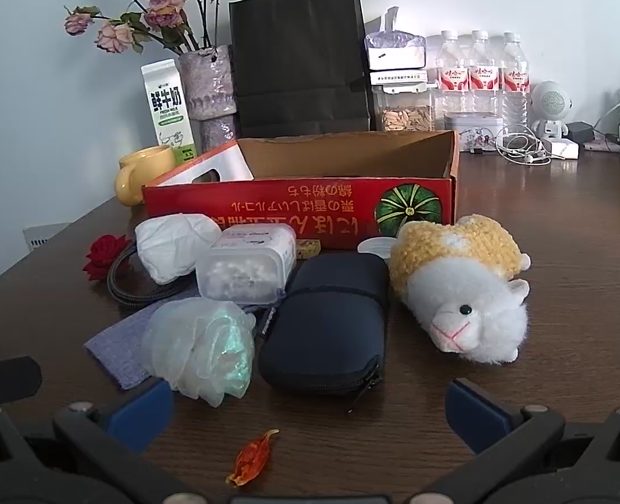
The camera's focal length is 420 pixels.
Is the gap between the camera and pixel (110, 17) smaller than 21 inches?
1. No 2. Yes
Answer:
1. No
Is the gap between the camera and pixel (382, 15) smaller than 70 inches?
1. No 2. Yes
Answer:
2. Yes
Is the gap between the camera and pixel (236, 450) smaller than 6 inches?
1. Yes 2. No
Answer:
2. No
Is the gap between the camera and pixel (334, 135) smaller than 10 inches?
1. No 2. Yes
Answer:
1. No
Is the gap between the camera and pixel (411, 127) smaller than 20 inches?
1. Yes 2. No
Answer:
2. No
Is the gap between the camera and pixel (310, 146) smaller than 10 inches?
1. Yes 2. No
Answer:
2. No
